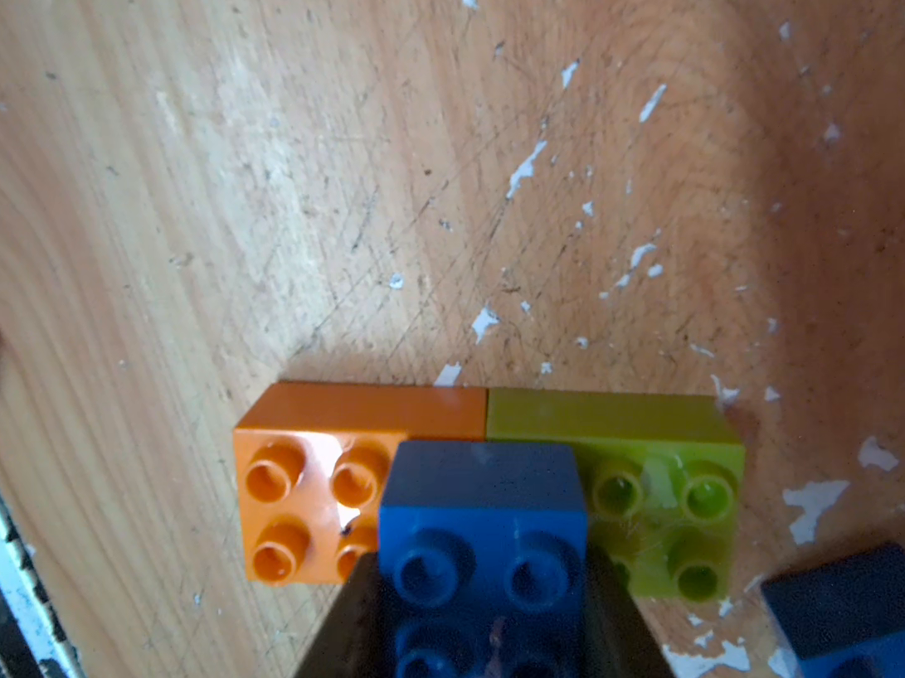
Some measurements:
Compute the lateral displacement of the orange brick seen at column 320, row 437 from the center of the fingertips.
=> Left 3.3 cm
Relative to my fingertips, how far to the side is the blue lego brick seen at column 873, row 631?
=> Right 7.6 cm
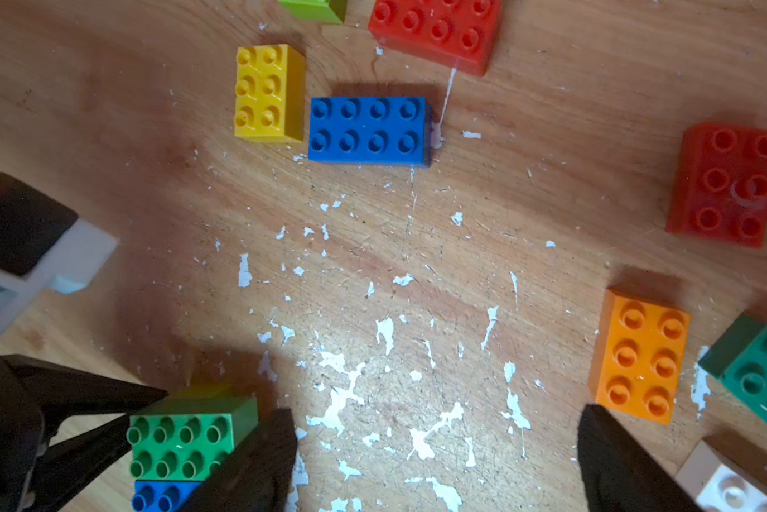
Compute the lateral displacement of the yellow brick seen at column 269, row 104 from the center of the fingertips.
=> Left 9.9 cm
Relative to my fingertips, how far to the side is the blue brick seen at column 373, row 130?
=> Left 3.6 cm
